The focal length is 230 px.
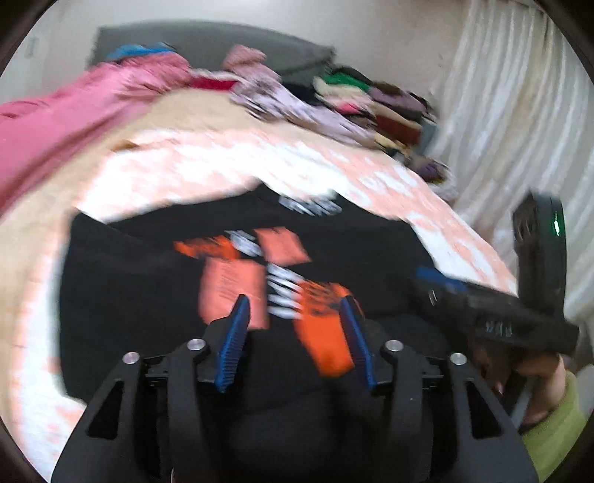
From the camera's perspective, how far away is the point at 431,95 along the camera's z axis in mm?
1541

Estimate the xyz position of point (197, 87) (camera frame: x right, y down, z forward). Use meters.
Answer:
(-0.658, -1.061, 1.172)

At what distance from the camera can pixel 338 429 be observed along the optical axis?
11.4 cm

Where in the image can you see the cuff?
[77,381]

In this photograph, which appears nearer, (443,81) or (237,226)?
(237,226)

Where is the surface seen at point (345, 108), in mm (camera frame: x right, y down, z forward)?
(370, -1001, 1442)

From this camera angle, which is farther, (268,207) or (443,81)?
(443,81)

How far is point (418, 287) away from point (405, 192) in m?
0.433

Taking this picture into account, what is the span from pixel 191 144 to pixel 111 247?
0.339 m

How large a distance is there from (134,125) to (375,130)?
1.663m

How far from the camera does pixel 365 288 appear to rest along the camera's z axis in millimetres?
230

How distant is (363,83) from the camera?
1441 millimetres

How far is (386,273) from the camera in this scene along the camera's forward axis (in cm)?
25.9

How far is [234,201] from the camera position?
25.9 cm

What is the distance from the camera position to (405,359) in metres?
0.064

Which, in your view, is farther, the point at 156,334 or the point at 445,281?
the point at 445,281

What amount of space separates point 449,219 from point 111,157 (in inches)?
32.52

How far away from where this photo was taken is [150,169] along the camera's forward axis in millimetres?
304
